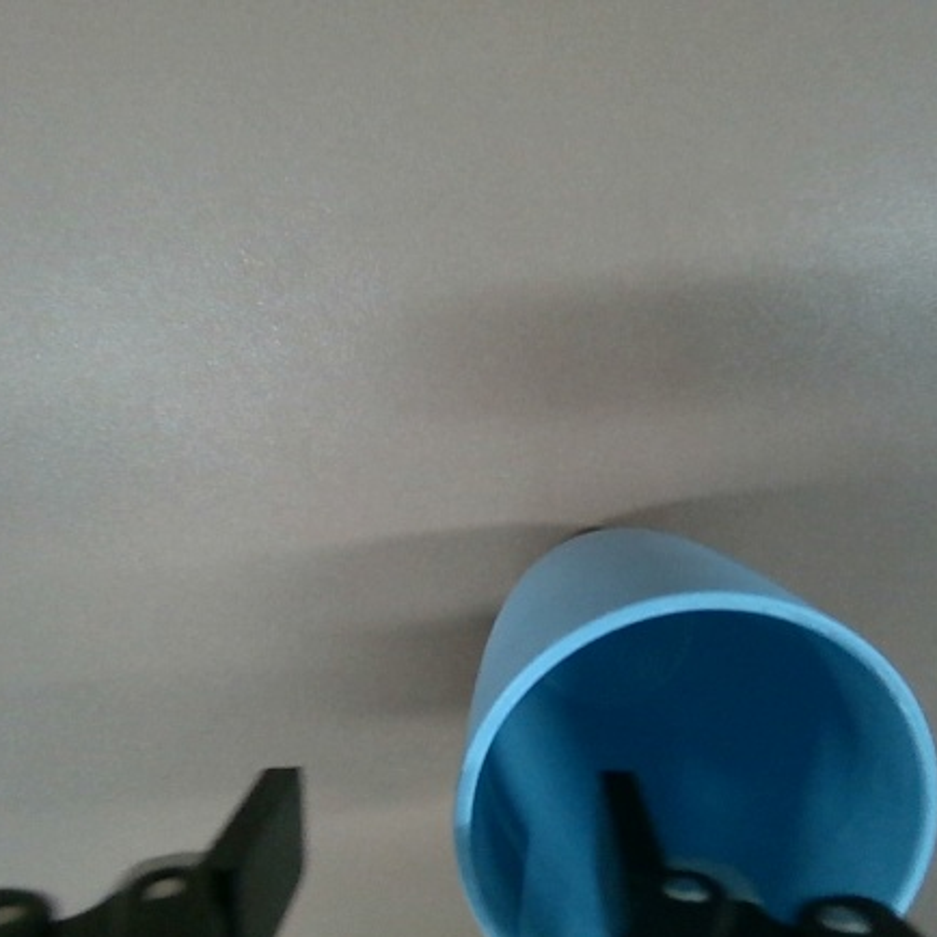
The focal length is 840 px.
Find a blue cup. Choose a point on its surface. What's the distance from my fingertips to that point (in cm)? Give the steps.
Where the fingertips would meet: pixel (446, 843), depth ~ 16.4 cm
Blue cup: pixel (644, 657), depth ~ 22.3 cm
Ahead = object depth - fingertip depth = 22.3 - 16.4 = 5.9 cm
Right of the fingertips ~ 4.9 cm
Down from the fingertips ~ -2.8 cm
Straight-line distance = sqrt(ahead**2 + right**2 + down**2) = sqrt(5.9**2 + 4.9**2 + (-2.8)**2) = 8.2 cm
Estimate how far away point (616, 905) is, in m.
0.130
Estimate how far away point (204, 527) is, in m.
0.214
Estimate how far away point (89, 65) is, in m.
0.191
